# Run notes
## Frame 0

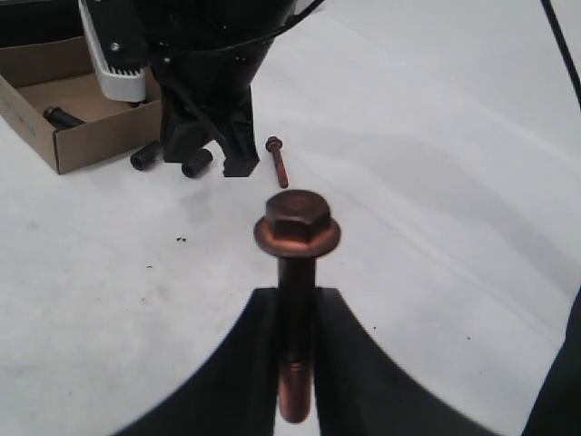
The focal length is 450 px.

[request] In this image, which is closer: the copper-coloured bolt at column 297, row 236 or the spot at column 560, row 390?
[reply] copper-coloured bolt at column 297, row 236
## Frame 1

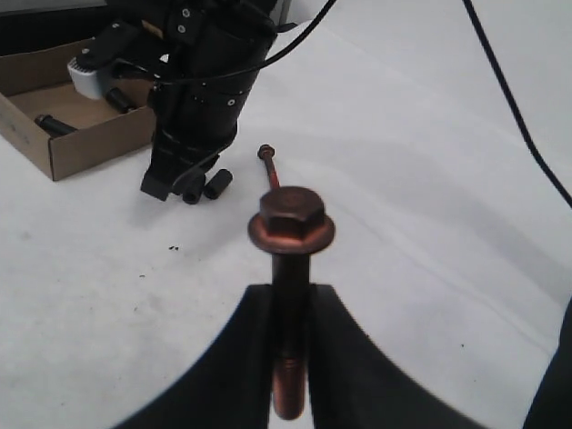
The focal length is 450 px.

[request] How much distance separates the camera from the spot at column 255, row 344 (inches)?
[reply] 3.4
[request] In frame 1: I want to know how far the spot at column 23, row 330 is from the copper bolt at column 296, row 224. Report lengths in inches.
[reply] 11.4
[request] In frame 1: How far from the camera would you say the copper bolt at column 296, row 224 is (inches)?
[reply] 3.9
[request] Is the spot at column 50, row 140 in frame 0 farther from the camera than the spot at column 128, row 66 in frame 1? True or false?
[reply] True
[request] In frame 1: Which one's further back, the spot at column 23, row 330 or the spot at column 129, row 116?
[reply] spot at column 129, row 116
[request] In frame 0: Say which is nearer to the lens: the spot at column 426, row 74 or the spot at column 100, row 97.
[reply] spot at column 100, row 97
